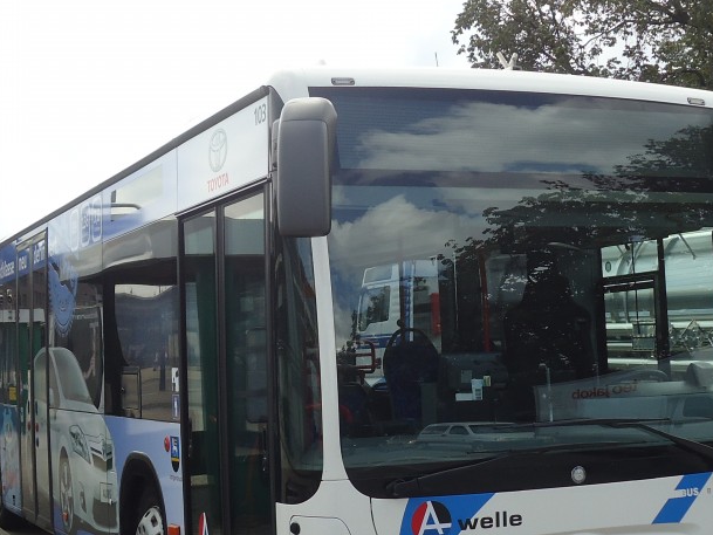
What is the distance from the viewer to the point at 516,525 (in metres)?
5.25

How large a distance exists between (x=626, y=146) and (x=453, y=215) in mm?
1037

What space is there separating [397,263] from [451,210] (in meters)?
0.38

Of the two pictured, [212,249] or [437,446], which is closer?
[437,446]

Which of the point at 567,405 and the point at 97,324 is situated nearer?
the point at 567,405

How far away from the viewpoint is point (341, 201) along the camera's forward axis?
5.25 metres

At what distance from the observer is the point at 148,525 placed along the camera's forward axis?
23.9 ft

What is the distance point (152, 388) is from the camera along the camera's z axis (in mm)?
7088

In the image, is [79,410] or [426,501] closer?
[426,501]

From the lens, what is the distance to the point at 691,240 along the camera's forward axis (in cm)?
595

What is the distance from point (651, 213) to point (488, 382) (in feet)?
4.04

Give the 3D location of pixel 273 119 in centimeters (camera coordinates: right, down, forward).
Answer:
(-36, -65, 551)

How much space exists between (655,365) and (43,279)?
580 cm

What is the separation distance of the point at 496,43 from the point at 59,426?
24.7m

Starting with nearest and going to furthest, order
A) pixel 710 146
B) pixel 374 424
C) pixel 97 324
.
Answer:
1. pixel 374 424
2. pixel 710 146
3. pixel 97 324

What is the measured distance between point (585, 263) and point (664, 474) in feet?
3.35

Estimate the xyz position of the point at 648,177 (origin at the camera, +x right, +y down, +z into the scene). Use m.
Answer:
(1.39, -0.43, 5.88)

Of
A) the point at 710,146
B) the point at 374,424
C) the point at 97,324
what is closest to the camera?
the point at 374,424

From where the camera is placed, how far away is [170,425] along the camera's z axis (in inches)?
265

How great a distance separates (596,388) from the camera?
5533 millimetres

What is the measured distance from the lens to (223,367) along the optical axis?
5.98m

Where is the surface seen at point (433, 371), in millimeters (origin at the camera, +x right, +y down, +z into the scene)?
(328, 443, 5234)

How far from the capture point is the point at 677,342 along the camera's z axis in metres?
5.74
